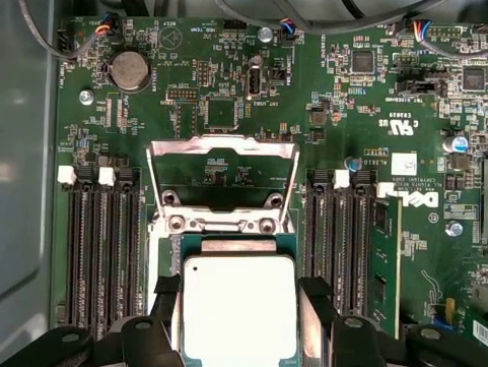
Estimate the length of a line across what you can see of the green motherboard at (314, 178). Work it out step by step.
True span ≈ 21.9 cm
Edges: (58, 177), (487, 179)
Apparent span = √((487 - 58)² + (179 - 177)²) = 429 px
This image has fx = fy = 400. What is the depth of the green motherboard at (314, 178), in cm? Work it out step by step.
Depth = focal length · true span / apparent span = 400 · 21.9 / 429 = 20.4 cm
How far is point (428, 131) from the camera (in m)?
0.209
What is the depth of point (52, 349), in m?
0.095
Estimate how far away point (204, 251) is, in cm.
15.1
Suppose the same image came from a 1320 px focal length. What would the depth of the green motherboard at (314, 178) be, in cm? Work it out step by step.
Depth = focal length · true span / apparent span = 1320 · 21.9 / 429 = 67.4 cm
